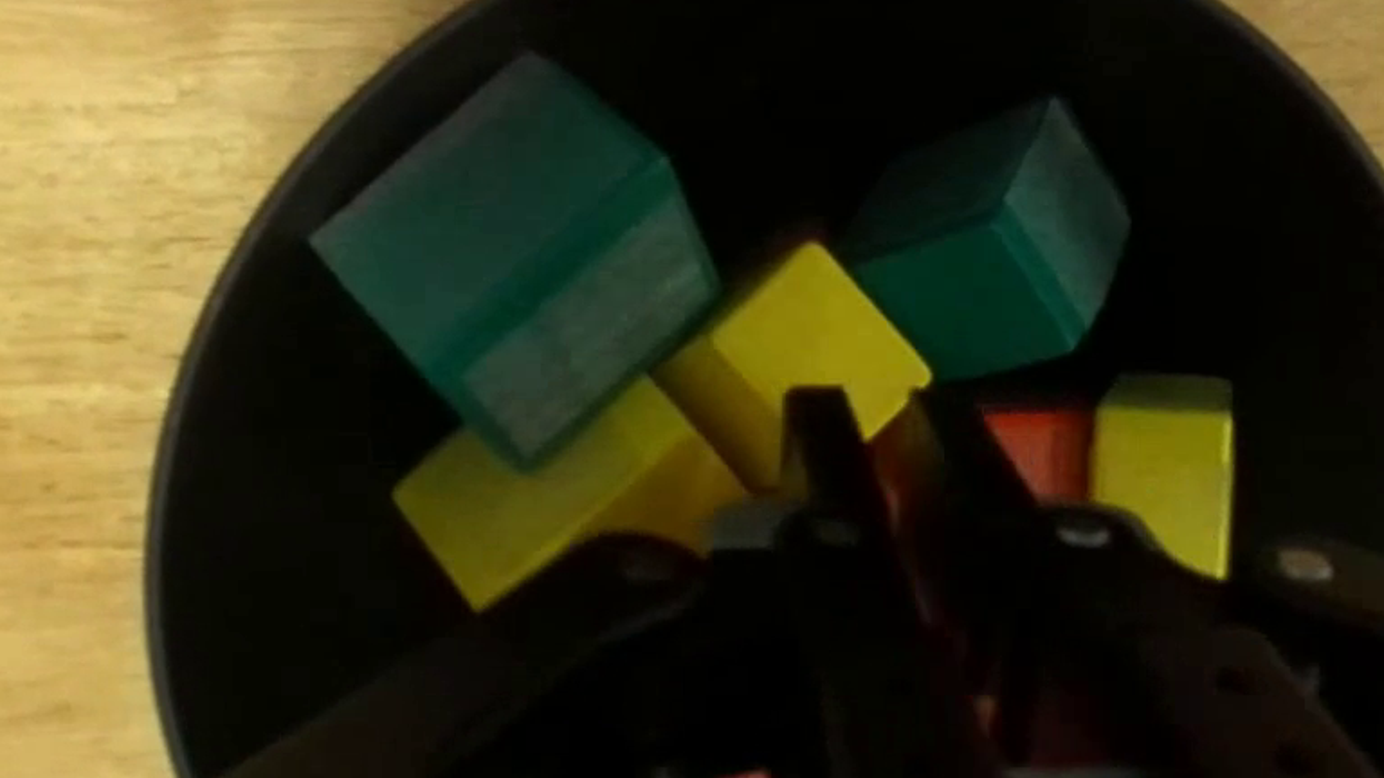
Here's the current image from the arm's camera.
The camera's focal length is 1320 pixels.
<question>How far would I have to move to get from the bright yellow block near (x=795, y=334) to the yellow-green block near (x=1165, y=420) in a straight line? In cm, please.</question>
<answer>5.3 cm</answer>
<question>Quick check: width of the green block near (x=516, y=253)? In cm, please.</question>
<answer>4.0 cm</answer>
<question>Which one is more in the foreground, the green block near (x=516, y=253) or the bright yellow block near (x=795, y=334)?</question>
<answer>the green block</answer>
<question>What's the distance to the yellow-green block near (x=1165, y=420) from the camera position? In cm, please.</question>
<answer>18.7 cm</answer>
